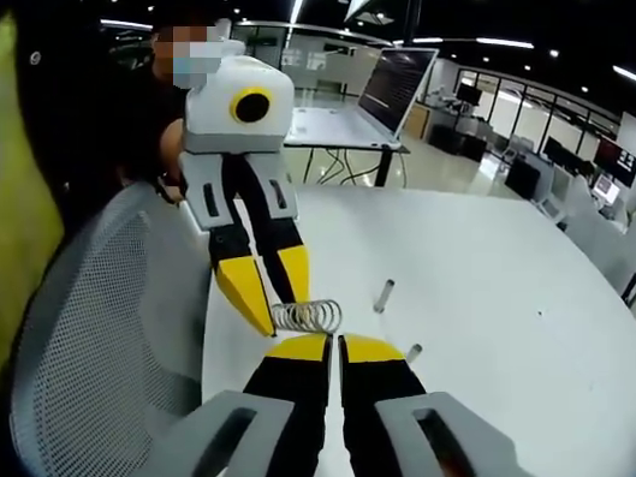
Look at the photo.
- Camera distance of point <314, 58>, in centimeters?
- Its depth is about 466.4 cm.
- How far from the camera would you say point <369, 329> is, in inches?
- Close to 12.7 in.
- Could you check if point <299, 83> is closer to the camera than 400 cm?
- no
